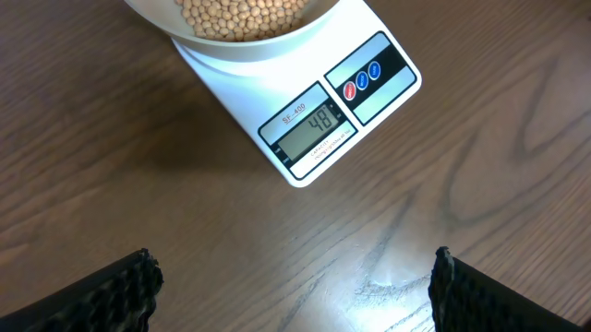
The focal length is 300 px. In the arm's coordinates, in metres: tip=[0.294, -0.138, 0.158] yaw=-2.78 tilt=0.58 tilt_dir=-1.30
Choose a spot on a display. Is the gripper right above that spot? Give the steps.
Display: pixel (315, 127)
Spot straight below the gripper: (284, 228)
Offset right in the image: about 0.024 m
Offset up in the image: about 0.085 m
Image right, in the arm's axes = (cos(yaw), sin(yaw)) = (cos(-2.78), sin(-2.78)) = (-0.935, -0.354)
Image up, in the arm's axes = (-sin(yaw), cos(yaw)) = (0.354, -0.935)
Move = offset right * image right + offset up * image up = 0.024 * (-0.935, -0.354) + 0.085 * (0.354, -0.935) = (0.008, -0.088) m
Target = tip + move = (0.294, -0.138) + (0.008, -0.088) = (0.302, -0.226) m
Distance to move = sqrt(0.008^2 + (-0.088)^2) = 0.088 m
Lined up (within 0.02 m)? 0.088 >= 0.02, so no
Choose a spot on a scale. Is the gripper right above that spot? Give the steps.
Scale: pixel (308, 98)
Spot straight below the gripper: (284, 228)
Offset right in the image: about 0.018 m
Offset up in the image: about 0.110 m
Image right, in the arm's axes = (cos(yaw), sin(yaw)) = (cos(-2.78), sin(-2.78)) = (-0.935, -0.354)
Image up, in the arm's axes = (-sin(yaw), cos(yaw)) = (0.354, -0.935)
Move = offset right * image right + offset up * image up = 0.018 * (-0.935, -0.354) + 0.110 * (0.354, -0.935) = (0.022, -0.109) m
Target = tip + move = (0.294, -0.138) + (0.022, -0.109) = (0.316, -0.247) m
Distance to move = sqrt(0.022^2 + (-0.109)^2) = 0.111 m
Lined up (within 0.02 m)? 0.111 >= 0.02, so no
